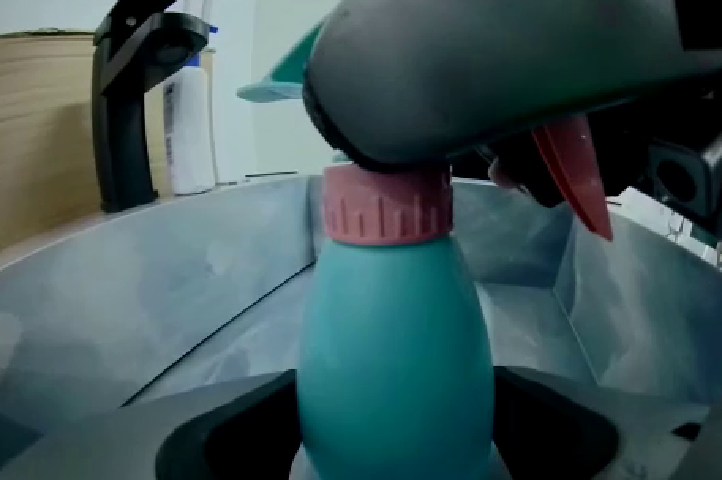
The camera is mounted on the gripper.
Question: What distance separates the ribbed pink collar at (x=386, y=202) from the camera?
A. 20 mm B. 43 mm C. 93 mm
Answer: B. 43 mm

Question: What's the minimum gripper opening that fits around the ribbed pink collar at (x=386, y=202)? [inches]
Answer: 0.5 in

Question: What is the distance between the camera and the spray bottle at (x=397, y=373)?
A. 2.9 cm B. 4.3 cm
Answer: B. 4.3 cm

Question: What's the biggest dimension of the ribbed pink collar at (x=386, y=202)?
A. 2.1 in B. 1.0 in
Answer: B. 1.0 in

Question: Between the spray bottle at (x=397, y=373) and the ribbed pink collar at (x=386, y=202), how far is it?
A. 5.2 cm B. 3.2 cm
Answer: B. 3.2 cm

